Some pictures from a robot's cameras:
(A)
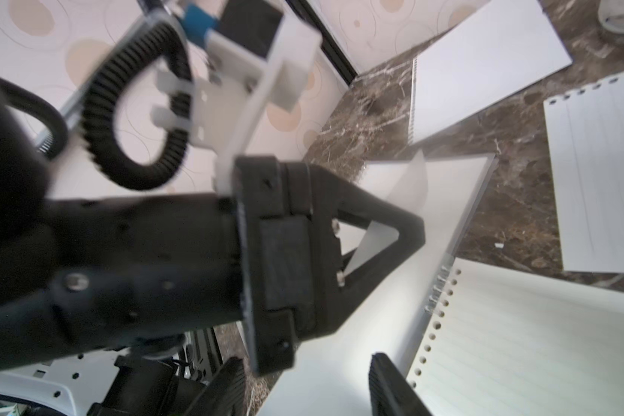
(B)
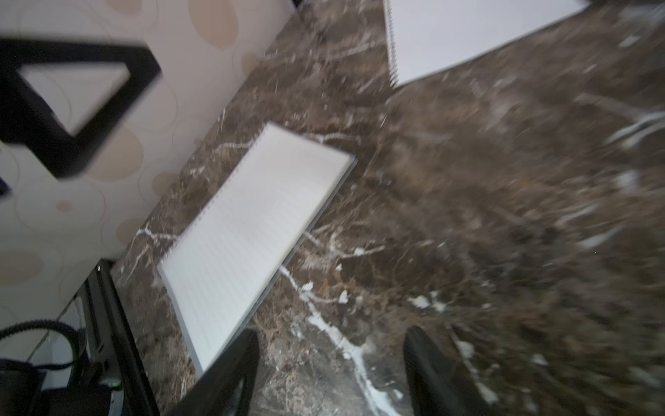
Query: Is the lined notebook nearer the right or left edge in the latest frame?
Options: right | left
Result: left
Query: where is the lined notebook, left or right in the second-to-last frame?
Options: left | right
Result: right
